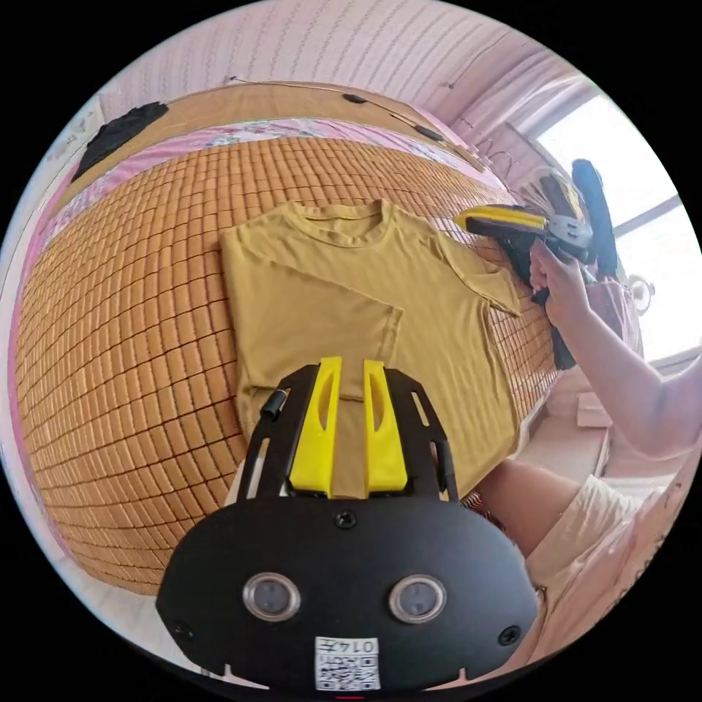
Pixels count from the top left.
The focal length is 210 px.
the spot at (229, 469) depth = 209 millimeters
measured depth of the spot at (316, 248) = 305 millimeters
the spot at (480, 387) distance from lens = 369 millimeters
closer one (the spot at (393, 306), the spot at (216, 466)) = the spot at (216, 466)
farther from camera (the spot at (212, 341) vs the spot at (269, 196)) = the spot at (269, 196)
